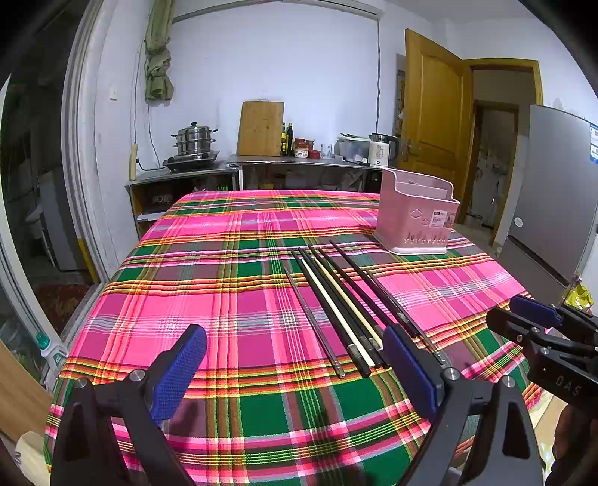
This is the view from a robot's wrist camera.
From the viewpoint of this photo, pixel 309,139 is 162.6cm away.
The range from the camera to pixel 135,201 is 118.8cm.
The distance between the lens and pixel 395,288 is 29.8cm.
